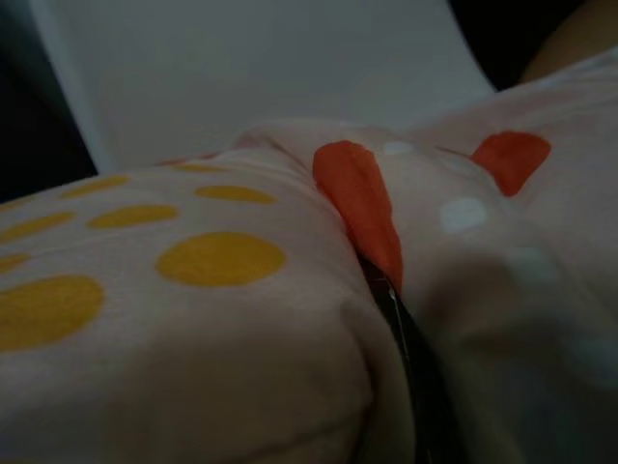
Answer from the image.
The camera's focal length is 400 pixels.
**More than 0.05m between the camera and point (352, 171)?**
yes

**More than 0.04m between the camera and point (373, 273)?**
yes

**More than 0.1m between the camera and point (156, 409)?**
no

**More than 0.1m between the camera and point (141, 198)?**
no

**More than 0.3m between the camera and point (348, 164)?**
no

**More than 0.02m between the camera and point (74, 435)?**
yes

